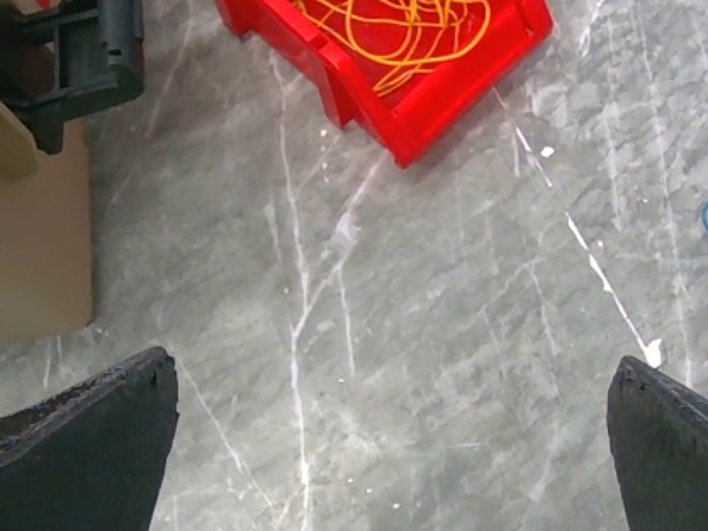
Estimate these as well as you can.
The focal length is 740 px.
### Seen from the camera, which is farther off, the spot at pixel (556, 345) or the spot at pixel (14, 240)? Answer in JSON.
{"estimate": "spot at pixel (556, 345)"}

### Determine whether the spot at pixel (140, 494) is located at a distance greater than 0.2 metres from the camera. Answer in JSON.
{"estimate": false}

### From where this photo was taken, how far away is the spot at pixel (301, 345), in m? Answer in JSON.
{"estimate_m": 0.389}

